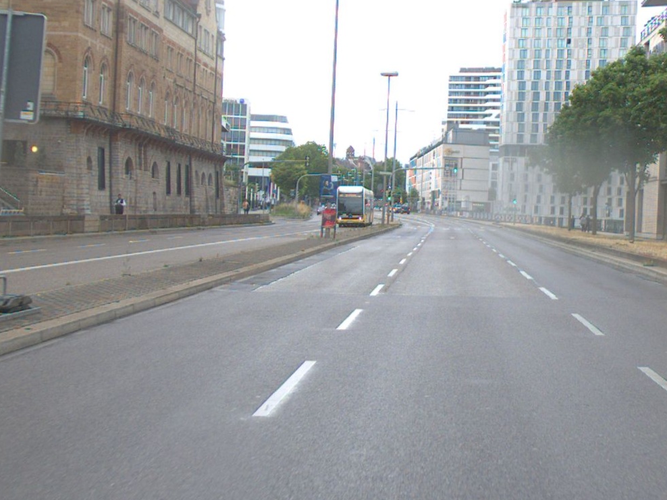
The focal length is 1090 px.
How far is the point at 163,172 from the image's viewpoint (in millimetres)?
77397

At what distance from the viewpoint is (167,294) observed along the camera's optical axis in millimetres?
18180

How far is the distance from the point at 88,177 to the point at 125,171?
20.8ft

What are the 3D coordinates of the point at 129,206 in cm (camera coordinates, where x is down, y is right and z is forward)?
(-258, -1252, 6958)

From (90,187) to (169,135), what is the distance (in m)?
18.2

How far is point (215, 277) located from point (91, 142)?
44229 millimetres

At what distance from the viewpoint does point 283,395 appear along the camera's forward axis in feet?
30.0

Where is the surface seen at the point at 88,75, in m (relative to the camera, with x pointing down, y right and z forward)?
(-9.59, -13.97, 64.44)

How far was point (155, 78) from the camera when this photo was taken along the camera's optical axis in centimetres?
7529

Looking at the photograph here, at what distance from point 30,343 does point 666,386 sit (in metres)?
6.88

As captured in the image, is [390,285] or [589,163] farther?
[589,163]

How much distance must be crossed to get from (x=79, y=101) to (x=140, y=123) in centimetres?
1003

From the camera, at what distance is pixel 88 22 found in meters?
63.7

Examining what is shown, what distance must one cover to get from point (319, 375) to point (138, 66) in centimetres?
6364

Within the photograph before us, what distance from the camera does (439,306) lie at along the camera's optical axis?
17.9 metres

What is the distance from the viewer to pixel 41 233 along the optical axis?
152 ft

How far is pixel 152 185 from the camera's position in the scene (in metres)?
74.9

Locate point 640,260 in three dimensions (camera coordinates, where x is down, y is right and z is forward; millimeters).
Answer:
(324, 8867, 30866)

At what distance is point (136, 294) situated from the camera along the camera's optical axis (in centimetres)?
1779
